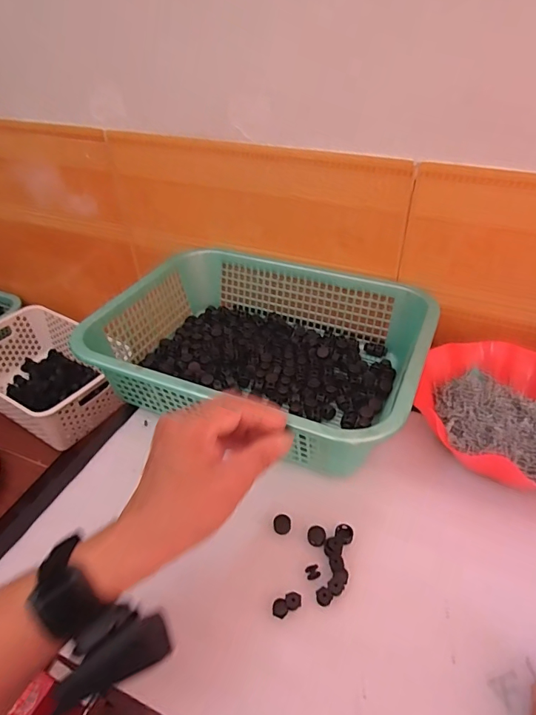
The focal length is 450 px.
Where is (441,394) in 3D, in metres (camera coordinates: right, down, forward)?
(0.208, 0.044, 0.541)

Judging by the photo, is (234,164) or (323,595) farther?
(234,164)

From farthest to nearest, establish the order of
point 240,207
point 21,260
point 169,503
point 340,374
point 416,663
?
point 21,260
point 240,207
point 340,374
point 416,663
point 169,503

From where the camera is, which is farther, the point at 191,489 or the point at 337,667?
the point at 337,667

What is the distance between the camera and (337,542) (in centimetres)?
41.8

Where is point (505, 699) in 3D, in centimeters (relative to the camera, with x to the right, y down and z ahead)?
(17.6, 25.4, 33.5)

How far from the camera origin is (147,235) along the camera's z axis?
0.78 metres

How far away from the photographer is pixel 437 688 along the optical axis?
34.0 centimetres

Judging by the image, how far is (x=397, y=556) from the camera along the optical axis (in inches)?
16.57

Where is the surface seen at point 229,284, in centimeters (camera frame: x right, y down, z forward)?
(-6.2, -11.7, 72.4)

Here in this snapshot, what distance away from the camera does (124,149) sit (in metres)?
0.69

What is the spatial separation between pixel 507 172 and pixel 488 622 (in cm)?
45.2

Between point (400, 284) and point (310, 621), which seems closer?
point (310, 621)

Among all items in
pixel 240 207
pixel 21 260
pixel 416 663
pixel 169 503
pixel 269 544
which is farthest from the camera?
pixel 21 260

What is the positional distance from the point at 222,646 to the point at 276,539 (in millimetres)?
100

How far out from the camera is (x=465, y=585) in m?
0.40

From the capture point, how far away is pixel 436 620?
0.38 m

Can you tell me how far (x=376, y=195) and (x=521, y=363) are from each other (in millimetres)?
277

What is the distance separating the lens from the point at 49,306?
3.465 feet

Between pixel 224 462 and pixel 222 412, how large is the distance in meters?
0.03

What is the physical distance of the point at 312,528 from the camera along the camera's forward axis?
43.4cm

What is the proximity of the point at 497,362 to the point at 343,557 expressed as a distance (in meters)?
0.32

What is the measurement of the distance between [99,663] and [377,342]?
49.8cm
